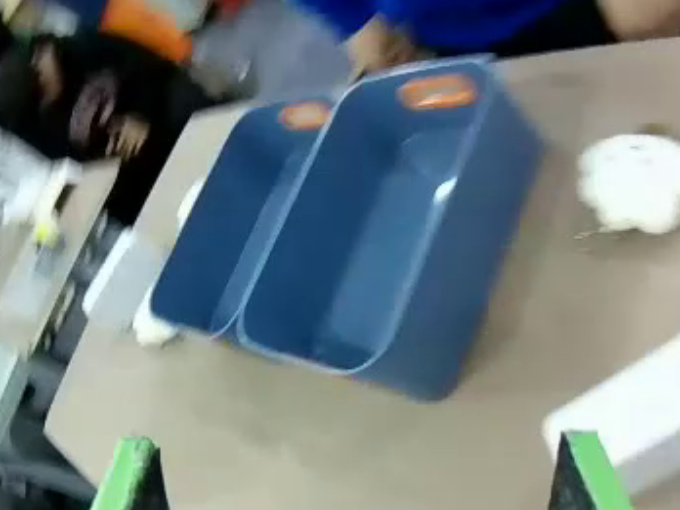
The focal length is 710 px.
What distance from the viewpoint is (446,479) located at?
51.2cm

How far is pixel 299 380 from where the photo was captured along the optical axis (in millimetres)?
686

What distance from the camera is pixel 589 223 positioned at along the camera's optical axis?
52.7 centimetres

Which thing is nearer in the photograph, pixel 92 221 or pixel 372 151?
pixel 372 151

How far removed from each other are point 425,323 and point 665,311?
0.560 ft

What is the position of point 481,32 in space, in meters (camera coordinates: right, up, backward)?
(0.164, 0.257, -0.781)

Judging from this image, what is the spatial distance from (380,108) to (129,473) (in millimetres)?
607

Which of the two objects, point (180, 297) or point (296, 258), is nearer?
point (296, 258)

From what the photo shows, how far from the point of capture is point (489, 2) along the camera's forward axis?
71.8 cm

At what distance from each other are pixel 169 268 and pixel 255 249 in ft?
0.354

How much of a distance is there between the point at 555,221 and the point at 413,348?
6.33 inches

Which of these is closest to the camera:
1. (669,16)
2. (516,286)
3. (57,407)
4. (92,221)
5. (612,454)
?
(612,454)

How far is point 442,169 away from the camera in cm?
67.5

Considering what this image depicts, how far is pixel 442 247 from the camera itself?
50.7cm

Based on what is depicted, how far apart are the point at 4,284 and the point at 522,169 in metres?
2.029

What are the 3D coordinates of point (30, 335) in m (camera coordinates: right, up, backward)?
(-0.844, -0.217, -1.798)

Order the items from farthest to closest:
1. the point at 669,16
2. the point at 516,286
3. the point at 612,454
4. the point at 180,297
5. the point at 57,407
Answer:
the point at 57,407, the point at 180,297, the point at 669,16, the point at 516,286, the point at 612,454

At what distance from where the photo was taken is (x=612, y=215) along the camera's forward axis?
0.482 metres

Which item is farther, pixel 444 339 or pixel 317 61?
pixel 317 61

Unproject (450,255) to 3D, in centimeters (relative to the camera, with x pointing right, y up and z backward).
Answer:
(8.1, 0.0, -51.5)

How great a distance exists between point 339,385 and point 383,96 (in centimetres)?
27.9

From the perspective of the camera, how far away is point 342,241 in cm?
69.6

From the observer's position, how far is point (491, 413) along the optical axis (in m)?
0.512
